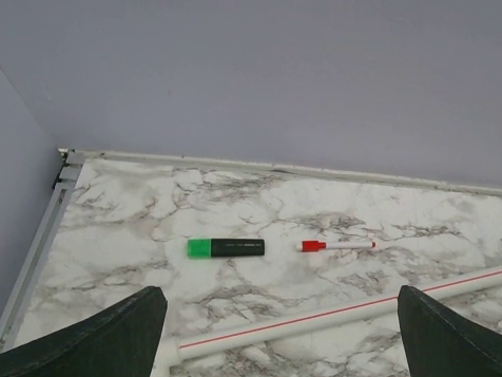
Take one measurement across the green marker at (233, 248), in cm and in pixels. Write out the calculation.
Physical size ~ 10.4 cm
Endpoints: (187, 248), (264, 248)
Size in the image = 264 - 187 = 77 px
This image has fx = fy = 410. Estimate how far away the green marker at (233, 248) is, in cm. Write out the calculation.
Depth = focal length * physical size / size in the image = 410 * 10.4 / 77 = 55.4 cm
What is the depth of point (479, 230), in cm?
61.6
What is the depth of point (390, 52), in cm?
46.7
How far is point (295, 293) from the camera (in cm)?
55.3
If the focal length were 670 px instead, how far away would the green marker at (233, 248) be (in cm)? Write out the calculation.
Depth = focal length * physical size / size in the image = 670 * 10.4 / 77 = 90.5 cm
